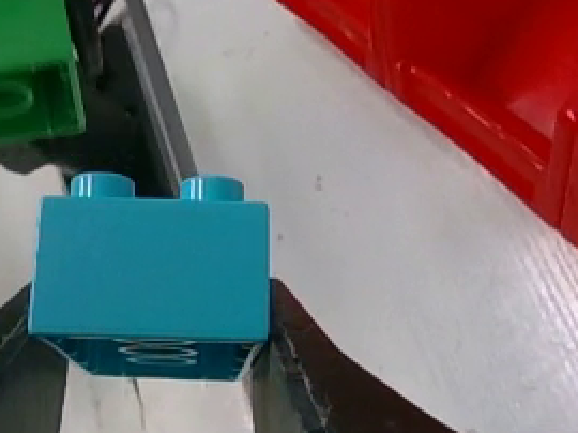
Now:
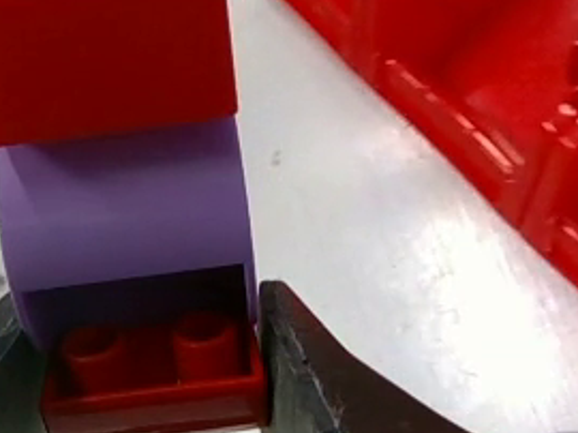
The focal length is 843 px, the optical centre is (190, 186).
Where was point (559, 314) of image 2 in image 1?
out of view
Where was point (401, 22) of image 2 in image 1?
[421, 29]
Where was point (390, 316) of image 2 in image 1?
[443, 333]
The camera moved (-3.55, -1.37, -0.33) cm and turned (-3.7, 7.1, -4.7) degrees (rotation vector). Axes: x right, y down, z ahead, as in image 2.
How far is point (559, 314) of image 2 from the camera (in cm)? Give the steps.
In image 1: out of view, so can't triangulate
Estimated depth ~ 38.0 cm
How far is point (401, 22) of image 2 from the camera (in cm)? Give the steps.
In image 1: (421, 29)
Lens distortion: small
Without the rotation = (421, 29) rotated by (3.7, -7.1, 4.7) degrees = (328, -8)
Parallax in x = 328 - 401 = -73 px
Pixels from centre = 328 - 190 = 138 px
Depth = (focal length * move right - pixels from centre * move ahead) / parallax = (843 * (-3.55) - 138 * (-0.33)) / (-73) = (-2992.65 - (-45.54)) / (-73) = -2947.11 / (-73) = 40.4 cm
